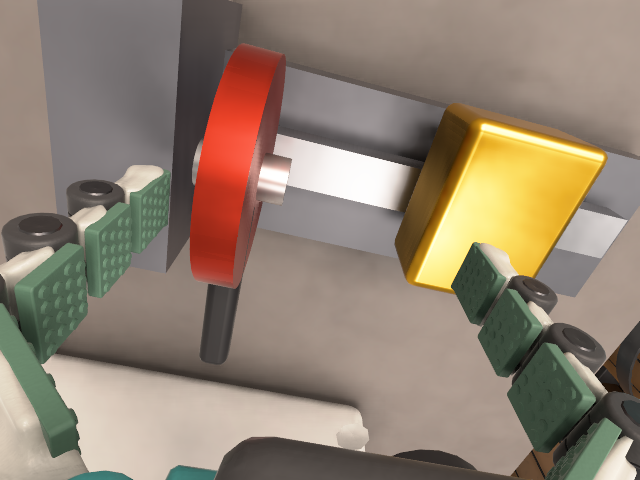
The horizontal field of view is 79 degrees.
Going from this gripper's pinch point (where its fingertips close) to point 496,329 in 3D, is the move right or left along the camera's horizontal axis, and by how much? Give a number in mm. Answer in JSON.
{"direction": "right", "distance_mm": 57}

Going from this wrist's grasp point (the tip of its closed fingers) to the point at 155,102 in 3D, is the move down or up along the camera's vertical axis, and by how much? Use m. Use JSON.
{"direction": "up", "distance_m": 0.054}

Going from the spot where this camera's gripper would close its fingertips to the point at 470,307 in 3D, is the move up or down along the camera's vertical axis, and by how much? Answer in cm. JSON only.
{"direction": "down", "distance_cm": 2.8}

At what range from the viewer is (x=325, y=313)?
1.182ft

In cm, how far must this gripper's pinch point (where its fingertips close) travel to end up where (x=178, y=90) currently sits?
8.5

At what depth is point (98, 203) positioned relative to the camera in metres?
0.108

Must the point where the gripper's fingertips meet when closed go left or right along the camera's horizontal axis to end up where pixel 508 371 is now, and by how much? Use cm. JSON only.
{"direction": "right", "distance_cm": 5.7}

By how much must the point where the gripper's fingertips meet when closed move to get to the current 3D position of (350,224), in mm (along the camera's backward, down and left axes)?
(-128, -8, -22)

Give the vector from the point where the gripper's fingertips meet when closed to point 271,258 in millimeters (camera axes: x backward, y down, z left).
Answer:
(-182, 19, 42)

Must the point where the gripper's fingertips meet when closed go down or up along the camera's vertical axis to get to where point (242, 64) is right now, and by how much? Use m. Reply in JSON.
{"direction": "up", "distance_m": 0.058}

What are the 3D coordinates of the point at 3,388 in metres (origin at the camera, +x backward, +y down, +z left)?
(-0.058, 0.022, 0.048)

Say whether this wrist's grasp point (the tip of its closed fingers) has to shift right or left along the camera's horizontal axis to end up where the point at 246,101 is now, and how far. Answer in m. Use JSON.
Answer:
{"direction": "left", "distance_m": 0.025}

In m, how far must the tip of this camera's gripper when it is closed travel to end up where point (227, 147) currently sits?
0.048

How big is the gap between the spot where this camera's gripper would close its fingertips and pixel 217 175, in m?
0.046

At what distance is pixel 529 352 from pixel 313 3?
9.10 inches

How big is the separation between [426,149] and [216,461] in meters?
0.303

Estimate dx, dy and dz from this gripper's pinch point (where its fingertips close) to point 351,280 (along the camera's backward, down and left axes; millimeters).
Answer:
(-192, 39, -28)

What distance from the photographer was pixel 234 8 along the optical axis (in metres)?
0.224

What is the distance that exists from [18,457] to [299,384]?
37.3 cm

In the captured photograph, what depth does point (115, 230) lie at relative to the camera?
0.106 metres
